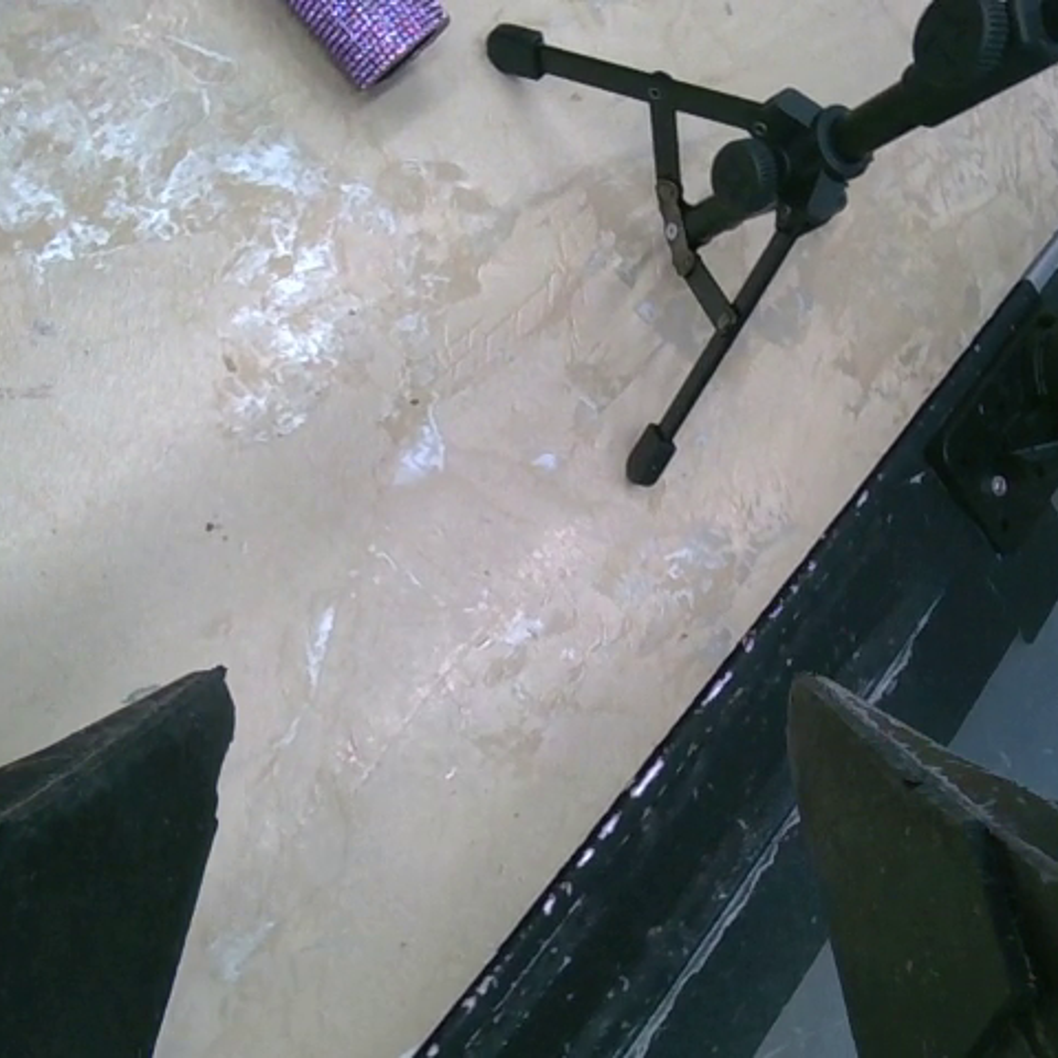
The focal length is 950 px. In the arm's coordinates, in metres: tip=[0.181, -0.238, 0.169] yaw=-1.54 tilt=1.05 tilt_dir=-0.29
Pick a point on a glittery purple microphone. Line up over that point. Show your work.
Glittery purple microphone: pixel (360, 45)
Spot straight below the gripper: (274, 671)
Offset right in the image ≈ 0.009 m
Offset up in the image ≈ 0.191 m
Image right, in the arm's axes = (cos(yaw), sin(yaw)) = (cos(-1.54), sin(-1.54)) = (0.031, -1.000)
Image up, in the arm's axes = (-sin(yaw), cos(yaw)) = (1.000, 0.031)
Move = offset right × image right + offset up × image up = 0.009 × (0.031, -1.000) + 0.191 × (1.000, 0.031) = (0.191, -0.003) m
Goal = tip + move = (0.181, -0.238) + (0.191, -0.003) = (0.372, -0.241) m
Length of the move = √(0.191² + (-0.003)²) = 0.191 m
Already lined up (within 0.02 m)? 0.191 ≥ 0.02, so no
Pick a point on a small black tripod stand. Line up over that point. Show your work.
Small black tripod stand: pixel (801, 131)
Spot straight below the gripper: (274, 671)
Offset right in the image ≈ 0.128 m
Offset up in the image ≈ 0.165 m
Image right, in the arm's axes = (cos(yaw), sin(yaw)) = (cos(-1.54), sin(-1.54)) = (0.031, -1.000)
Image up, in the arm's axes = (-sin(yaw), cos(yaw)) = (1.000, 0.031)
Move = offset right × image right + offset up × image up = 0.128 × (0.031, -1.000) + 0.165 × (1.000, 0.031) = (0.169, -0.123) m
Goal = tip + move = (0.181, -0.238) + (0.169, -0.123) = (0.350, -0.361) m
Length of the move = √(0.169² + (-0.123)²) = 0.209 m
Already lined up (within 0.02 m)? 0.209 ≥ 0.02, so no
